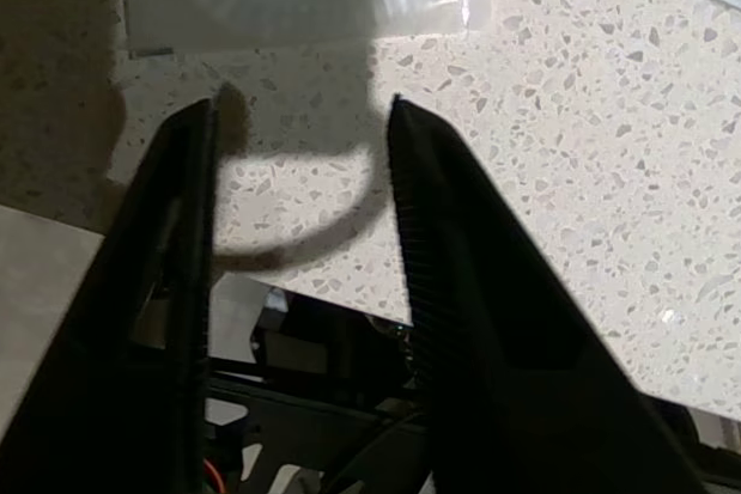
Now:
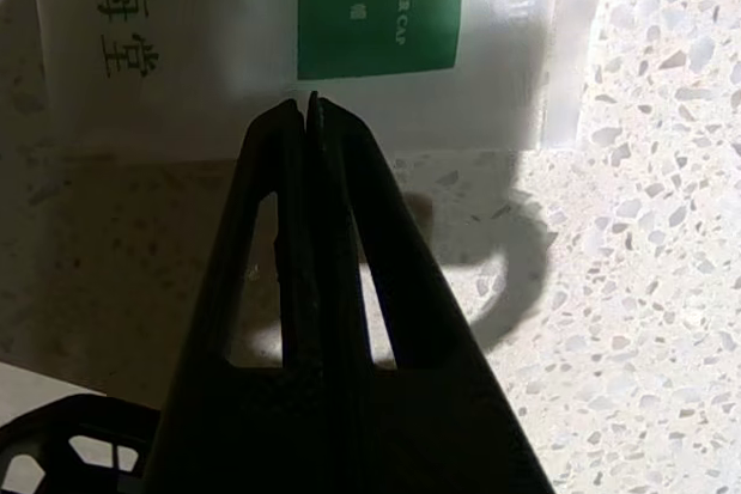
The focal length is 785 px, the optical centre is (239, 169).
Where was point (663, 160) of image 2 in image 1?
[554, 39]
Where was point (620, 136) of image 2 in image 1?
[522, 22]
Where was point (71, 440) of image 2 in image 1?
hidden
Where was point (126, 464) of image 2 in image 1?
hidden
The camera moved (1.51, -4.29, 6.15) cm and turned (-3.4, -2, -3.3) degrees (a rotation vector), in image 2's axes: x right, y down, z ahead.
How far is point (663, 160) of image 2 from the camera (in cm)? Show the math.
Match in image 1: (554, 39)
Lens distortion: small
With the camera's turn undone = (554, 39) rotated by (3.4, 2, 3.3) degrees = (599, 8)
Parallax in y = 8 - 160 = -152 px
Pixels from centre = 8 - 169 = -161 px
Depth = (focal length × move down - pixels from centre × move ahead) / parallax = (785 × (-4.29) - (-161) × 6.15) / (-152) = (-3367.65 - (-990.15)) / (-152) = -2377.5 / (-152) = 15.6 cm
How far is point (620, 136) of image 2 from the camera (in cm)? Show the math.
Match in image 1: (522, 22)
Lens distortion: small
With the camera's turn undone = (522, 22) rotated by (3.4, 2, 3.3) degrees = (567, -11)
Parallax in y = -11 - 136 = -147 px
Pixels from centre = -11 - 169 = -180 px
Depth = (focal length × move down - pixels from centre × move ahead) / parallax = (785 × (-4.29) - (-180) × 6.15) / (-147) = (-3367.65 - (-1107)) / (-147) = -2260.65 / (-147) = 15.4 cm
